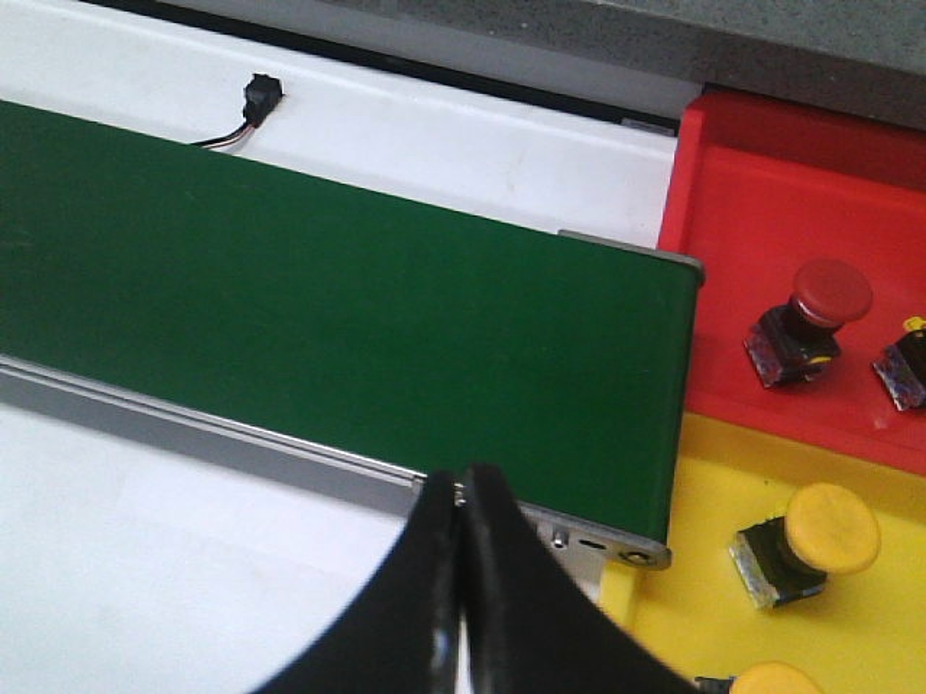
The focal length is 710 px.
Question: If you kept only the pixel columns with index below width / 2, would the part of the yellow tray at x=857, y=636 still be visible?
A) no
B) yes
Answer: A

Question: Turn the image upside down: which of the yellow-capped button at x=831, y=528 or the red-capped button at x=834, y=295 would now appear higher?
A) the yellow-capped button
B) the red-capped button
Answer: A

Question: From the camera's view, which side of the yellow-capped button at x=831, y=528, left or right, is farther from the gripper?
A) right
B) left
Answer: A

